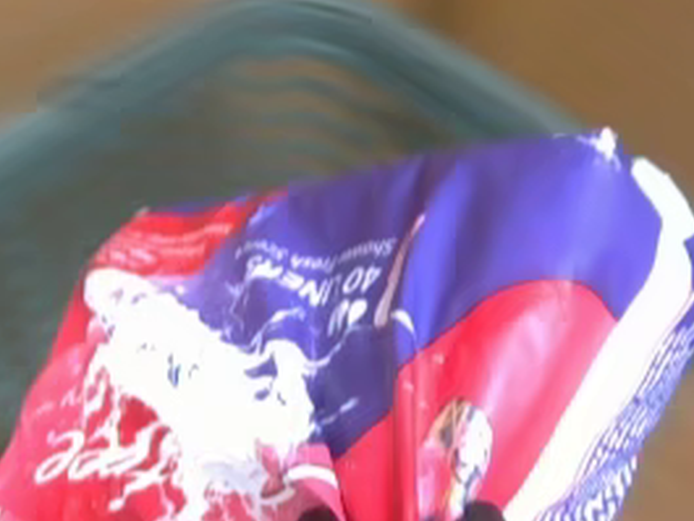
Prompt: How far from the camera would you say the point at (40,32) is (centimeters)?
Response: 49.3 cm

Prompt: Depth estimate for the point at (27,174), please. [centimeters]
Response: 39.6 cm

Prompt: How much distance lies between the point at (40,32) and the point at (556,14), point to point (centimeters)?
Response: 38.3 cm

